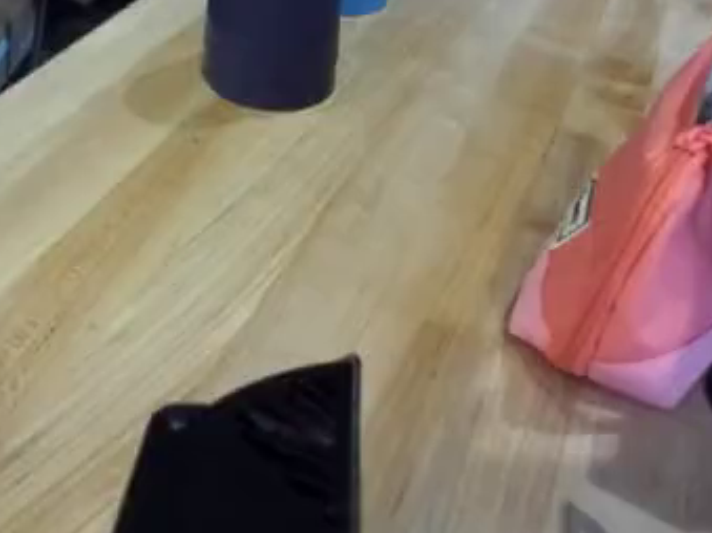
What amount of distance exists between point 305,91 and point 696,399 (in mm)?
252

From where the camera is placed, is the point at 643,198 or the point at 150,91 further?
the point at 150,91

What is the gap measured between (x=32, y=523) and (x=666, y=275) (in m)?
0.234

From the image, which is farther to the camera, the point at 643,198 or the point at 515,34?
the point at 515,34

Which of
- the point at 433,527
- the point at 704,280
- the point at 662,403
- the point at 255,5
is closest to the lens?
the point at 433,527

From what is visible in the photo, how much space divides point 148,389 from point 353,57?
0.887ft

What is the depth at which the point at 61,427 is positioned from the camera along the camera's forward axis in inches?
10.56

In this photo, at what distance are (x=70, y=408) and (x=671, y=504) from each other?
0.225 m

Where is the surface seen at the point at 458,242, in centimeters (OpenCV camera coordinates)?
(5.0, -1.1, 37.0)

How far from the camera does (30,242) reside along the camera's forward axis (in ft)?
1.079

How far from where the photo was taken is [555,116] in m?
0.465

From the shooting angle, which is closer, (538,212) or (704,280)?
(704,280)

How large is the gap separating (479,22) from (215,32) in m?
0.208

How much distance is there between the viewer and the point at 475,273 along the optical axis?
14.03 inches

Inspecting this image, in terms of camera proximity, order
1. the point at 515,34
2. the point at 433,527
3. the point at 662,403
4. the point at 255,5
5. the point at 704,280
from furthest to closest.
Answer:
1. the point at 515,34
2. the point at 255,5
3. the point at 662,403
4. the point at 704,280
5. the point at 433,527

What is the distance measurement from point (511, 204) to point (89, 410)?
23.2 cm

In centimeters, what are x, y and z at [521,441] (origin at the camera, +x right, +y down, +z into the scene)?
(6.5, 6.8, 29.3)

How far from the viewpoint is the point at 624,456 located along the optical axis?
29.4cm

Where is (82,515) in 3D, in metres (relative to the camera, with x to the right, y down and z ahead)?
(-0.089, 0.081, 0.246)

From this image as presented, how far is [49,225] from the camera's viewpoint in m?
0.338

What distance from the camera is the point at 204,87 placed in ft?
1.413

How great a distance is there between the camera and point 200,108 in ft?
1.368

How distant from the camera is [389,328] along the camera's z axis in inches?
12.75
